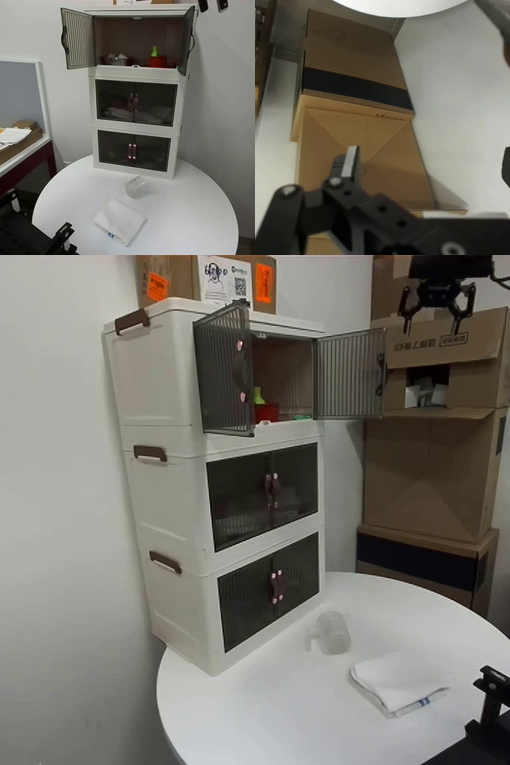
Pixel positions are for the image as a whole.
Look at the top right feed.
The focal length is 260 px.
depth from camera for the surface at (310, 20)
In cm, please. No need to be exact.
It's about 144 cm away.
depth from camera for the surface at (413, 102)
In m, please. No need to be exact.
That's 1.30 m.
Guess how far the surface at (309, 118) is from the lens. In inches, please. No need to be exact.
It's roughly 43 in from the lens.
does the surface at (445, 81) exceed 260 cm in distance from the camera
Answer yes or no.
no
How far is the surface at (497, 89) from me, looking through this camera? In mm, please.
I'd estimate 823 mm.
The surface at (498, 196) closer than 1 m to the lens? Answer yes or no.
yes
